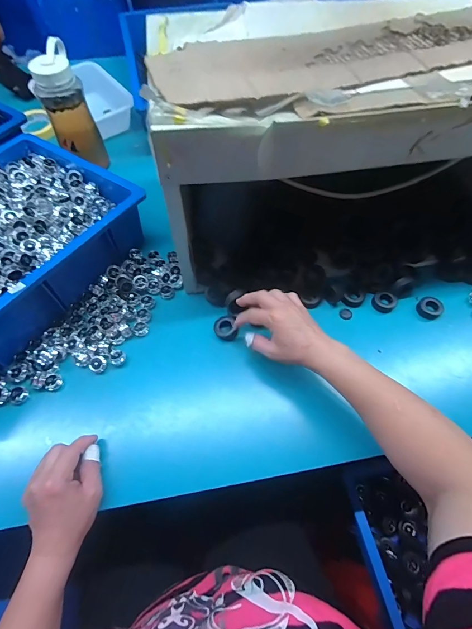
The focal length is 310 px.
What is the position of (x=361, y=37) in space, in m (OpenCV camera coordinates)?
(0.163, -0.363, 0.435)

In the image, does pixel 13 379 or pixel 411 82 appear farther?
pixel 13 379

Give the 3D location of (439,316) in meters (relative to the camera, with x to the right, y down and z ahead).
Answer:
(0.342, 0.005, 0.541)

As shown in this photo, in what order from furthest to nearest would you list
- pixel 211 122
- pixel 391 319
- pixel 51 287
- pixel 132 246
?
1. pixel 132 246
2. pixel 391 319
3. pixel 51 287
4. pixel 211 122

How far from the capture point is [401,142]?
1.241 feet

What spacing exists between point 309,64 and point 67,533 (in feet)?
2.025

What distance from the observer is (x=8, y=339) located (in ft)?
1.478

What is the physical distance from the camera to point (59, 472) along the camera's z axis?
344 millimetres

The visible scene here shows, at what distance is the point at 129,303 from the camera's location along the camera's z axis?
0.524 m

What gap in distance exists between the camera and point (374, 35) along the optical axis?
0.436 meters

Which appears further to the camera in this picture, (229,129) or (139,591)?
(139,591)

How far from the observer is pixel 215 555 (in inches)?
18.88

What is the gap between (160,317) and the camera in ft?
1.733

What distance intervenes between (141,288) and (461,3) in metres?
0.641

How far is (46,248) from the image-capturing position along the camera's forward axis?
1.603 feet

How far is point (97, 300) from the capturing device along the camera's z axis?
53.2 centimetres

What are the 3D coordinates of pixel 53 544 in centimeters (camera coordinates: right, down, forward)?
(-20.4, 25.6, 32.9)

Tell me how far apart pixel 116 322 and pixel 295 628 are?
0.429 m

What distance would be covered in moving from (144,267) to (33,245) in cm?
17.5

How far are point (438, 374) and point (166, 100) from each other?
51.5 cm

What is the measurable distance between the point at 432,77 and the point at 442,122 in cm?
6.4

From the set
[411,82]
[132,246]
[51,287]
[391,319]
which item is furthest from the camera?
[132,246]

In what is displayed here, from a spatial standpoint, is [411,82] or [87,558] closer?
[411,82]
